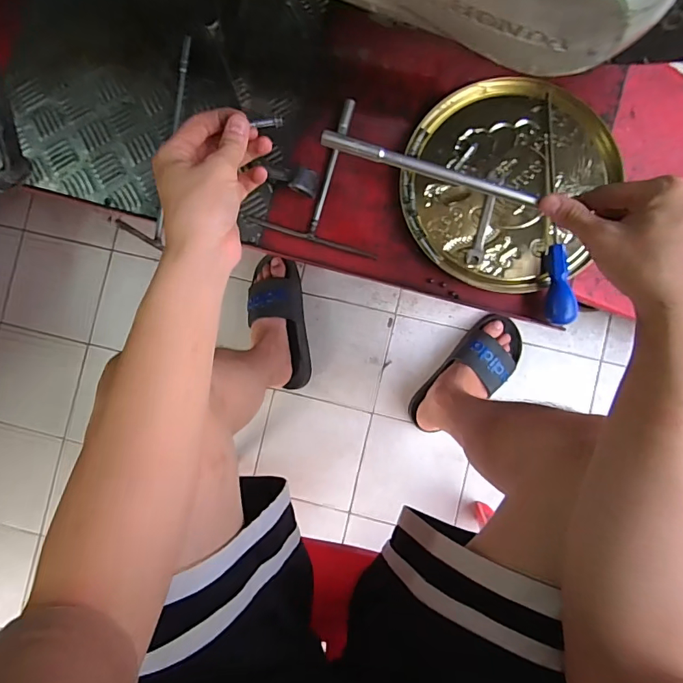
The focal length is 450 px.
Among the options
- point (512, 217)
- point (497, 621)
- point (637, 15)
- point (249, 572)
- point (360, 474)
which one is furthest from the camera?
point (360, 474)

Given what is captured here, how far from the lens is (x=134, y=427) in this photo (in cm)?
29.1

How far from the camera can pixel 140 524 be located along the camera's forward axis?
0.287 metres

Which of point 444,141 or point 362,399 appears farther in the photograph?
point 362,399

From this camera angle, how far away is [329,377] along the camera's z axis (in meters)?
0.888

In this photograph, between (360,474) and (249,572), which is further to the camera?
(360,474)

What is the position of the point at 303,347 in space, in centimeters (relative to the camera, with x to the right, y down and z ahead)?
(-7.2, 1.2, 85.2)

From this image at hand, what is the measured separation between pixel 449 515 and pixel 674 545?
0.604 metres

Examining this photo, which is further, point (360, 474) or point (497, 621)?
point (360, 474)

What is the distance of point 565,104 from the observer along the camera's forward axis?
1.819 feet

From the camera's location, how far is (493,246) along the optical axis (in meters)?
0.555

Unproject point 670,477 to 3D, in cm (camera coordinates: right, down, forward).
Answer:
(21.2, 8.7, 29.0)

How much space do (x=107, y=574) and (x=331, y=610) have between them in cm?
31.8

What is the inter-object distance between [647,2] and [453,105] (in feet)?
1.007

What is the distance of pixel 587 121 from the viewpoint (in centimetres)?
55.3

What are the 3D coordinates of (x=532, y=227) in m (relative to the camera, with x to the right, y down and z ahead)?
(0.235, -0.140, 0.551)

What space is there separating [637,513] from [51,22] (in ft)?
2.807

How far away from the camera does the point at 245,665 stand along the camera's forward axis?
0.417 meters

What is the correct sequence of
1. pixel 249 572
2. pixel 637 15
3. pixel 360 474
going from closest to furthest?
pixel 637 15
pixel 249 572
pixel 360 474

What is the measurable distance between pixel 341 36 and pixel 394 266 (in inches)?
12.27

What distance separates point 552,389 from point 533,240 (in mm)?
437

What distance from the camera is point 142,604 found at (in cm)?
28.5

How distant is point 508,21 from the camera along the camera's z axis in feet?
0.994
